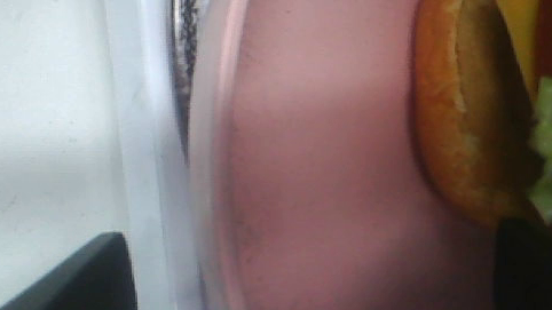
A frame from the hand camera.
How far into the scene is the small round burger at [546, 79], counting from the camera (inches)? Just the number.
Answer:
4.8
how far do the fingers have to go forward to get to the round pink plate at [329, 206]
(Unit: inches) Just the number.
Answer:
1.1
Operator here: in the gripper camera, should I jog up or down to aim at the small round burger at [546, 79]?
Answer:
up
